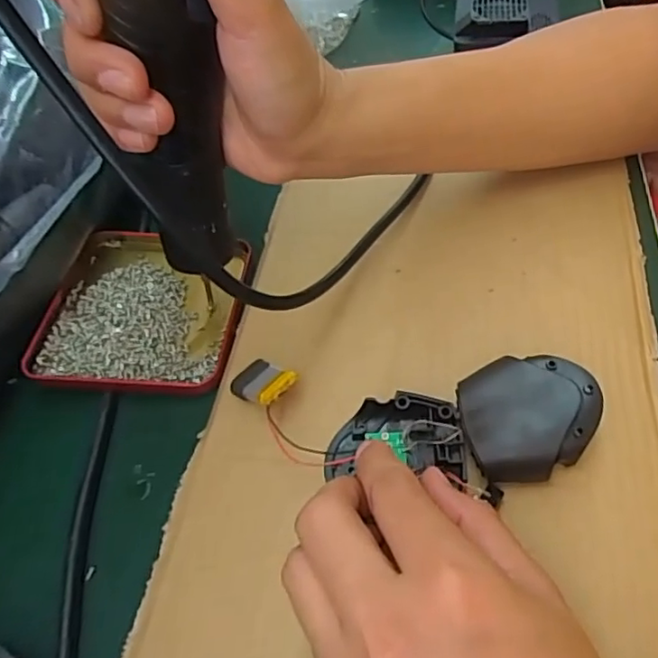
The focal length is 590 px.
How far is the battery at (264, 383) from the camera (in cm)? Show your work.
Opposite edges: (230, 388), (298, 378)
Physical size ~ 3.2 cm
Size in the image = sqrt((298 - 230)**2 + (388 - 378)**2) = 69 px
Depth = focal length * physical size / size in the image = 590 * 3.2 / 69 = 27.4 cm
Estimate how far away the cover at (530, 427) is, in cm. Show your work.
Opposite edges: (457, 408), (603, 408)
Physical size ~ 6.5 cm
Size in the image = 603 - 457 = 146 px
Depth = focal length * physical size / size in the image = 590 * 6.5 / 146 = 26.3 cm
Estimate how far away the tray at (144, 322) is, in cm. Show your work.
Opposite edges: (43, 316), (241, 315)
Physical size ~ 10.9 cm
Size in the image = sqrt((241 - 43)**2 + (316 - 315)**2) = 198 px
Depth = focal length * physical size / size in the image = 590 * 10.9 / 198 = 32.5 cm
